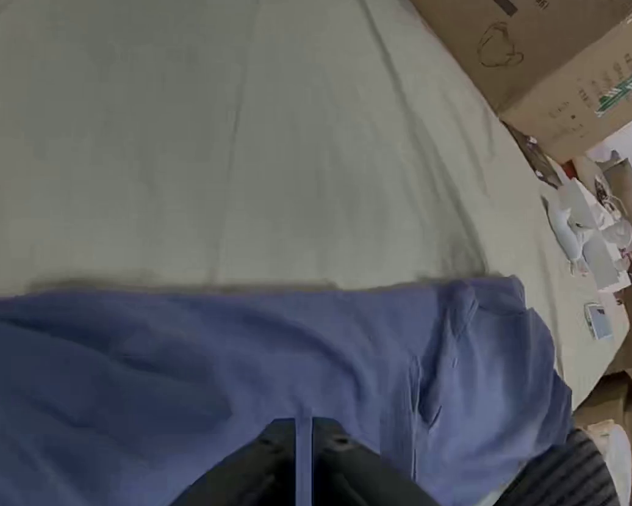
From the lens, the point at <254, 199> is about 22.1 cm away.
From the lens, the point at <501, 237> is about 40.3 cm away.
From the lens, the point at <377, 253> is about 25.9 cm away.
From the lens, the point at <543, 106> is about 68.6 cm away.
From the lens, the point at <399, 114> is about 39.4 cm away.
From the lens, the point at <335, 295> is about 21.7 cm away.
